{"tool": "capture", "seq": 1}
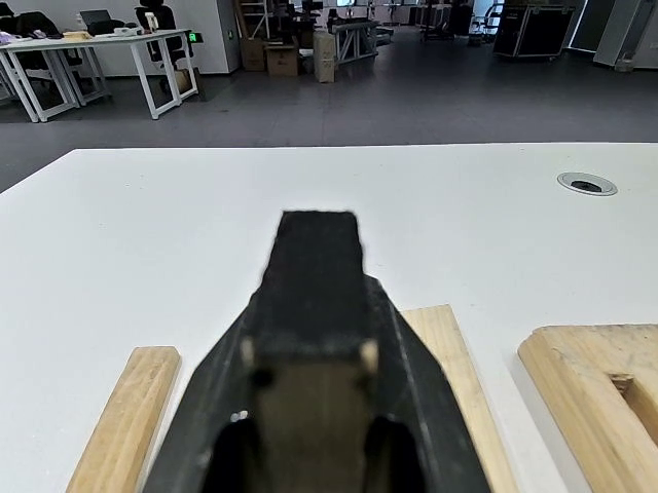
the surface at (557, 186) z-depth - 37 cm
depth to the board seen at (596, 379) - 15 cm
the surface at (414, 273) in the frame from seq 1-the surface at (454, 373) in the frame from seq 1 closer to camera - the surface at (454, 373) in the frame from seq 1
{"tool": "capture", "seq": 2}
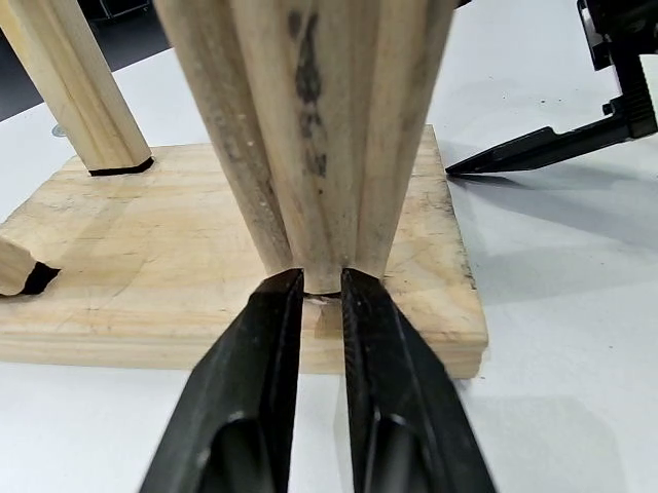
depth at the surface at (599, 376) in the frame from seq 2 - 12 cm
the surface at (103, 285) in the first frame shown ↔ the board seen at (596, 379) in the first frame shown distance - 33 cm
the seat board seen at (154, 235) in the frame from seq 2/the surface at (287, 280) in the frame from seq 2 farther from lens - the seat board seen at (154, 235) in the frame from seq 2
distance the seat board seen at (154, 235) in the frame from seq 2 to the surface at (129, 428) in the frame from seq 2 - 9 cm
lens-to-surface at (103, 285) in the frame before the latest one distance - 26 cm
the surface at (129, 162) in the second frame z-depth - 20 cm
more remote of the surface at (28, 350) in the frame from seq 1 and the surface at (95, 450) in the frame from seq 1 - the surface at (28, 350) in the frame from seq 1
